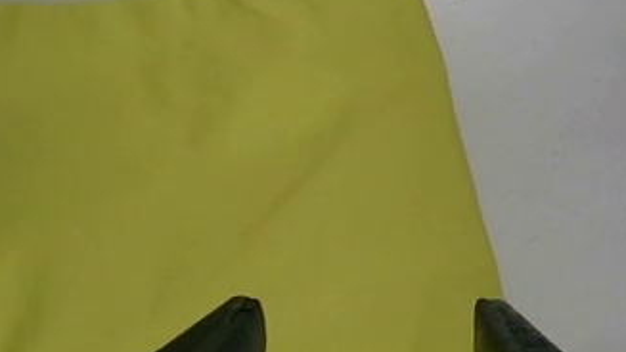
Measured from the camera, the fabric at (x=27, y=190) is 28cm away.
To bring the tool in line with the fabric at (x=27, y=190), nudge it left.
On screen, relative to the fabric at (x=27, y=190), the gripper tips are lower.
